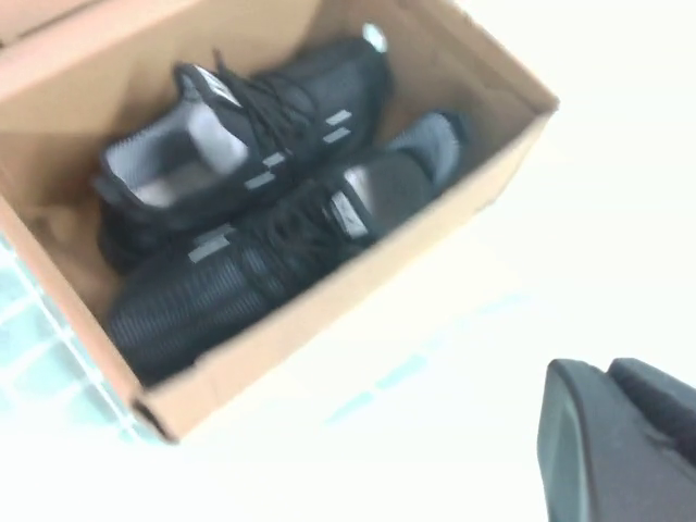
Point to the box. (327,315)
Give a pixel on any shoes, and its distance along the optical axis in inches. (262,218), 16.6 inches
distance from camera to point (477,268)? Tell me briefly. The camera sees point (477,268) at a depth of 18.5 inches.
